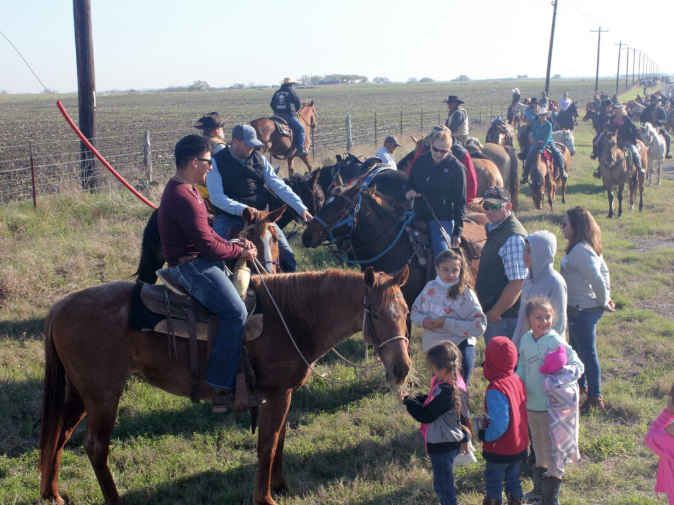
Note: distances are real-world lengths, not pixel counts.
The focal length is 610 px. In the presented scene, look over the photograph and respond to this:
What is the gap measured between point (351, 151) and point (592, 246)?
15.1m

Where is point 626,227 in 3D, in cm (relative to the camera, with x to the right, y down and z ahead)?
(615, -53, 1290)

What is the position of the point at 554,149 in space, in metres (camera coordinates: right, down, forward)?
(5.36, -2.53, 15.00)

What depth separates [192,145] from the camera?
13.4ft

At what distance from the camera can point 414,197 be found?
21.7 ft

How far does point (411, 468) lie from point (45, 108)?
6932cm

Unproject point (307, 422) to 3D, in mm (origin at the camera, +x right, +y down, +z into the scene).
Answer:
(-268, 1570, 5633)

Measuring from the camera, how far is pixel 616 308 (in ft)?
26.9

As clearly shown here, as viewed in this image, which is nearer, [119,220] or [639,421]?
[639,421]

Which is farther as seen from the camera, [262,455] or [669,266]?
[669,266]

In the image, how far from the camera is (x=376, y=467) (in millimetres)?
4833

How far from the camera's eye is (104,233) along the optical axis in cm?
990

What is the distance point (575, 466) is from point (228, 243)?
320 cm

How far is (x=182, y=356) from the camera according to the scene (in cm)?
423

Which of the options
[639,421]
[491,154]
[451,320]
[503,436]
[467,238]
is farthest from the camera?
[491,154]

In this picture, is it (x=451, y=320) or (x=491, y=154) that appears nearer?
(x=451, y=320)

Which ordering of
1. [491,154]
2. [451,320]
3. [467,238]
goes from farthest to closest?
1. [491,154]
2. [467,238]
3. [451,320]

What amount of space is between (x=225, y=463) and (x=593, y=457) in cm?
298

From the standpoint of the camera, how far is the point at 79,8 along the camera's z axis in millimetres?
10404

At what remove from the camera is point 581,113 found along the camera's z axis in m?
49.1

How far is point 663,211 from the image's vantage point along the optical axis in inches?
568

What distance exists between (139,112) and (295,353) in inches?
2272

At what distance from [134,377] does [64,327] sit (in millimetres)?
2169
